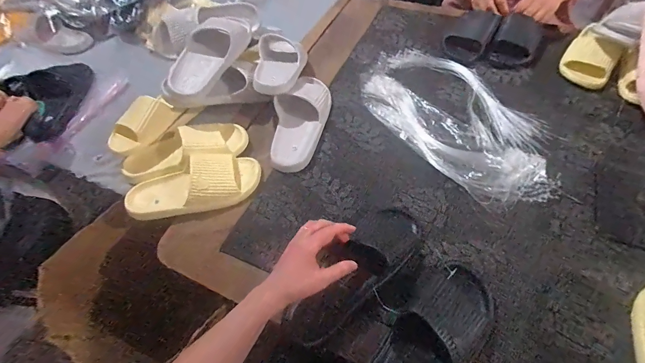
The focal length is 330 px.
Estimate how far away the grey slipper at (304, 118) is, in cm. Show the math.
Opposite edges: (303, 76), (298, 171)
Real size across the view: about 20.9 cm
Apparent size = sqrt((303 - 298)^2 + (171 - 76)^2) = 95 px
Depth = focal length * real size / apparent size = 330 * 20.9 / 95 = 72.6 cm
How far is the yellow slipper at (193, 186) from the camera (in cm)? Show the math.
Opposite edges: (124, 197), (261, 173)
Real size across the view: about 26.2 cm
Apparent size = sqrt((261 - 124)^2 + (197 - 173)^2) = 139 px
Depth = focal length * real size / apparent size = 330 * 26.2 / 139 = 62.2 cm
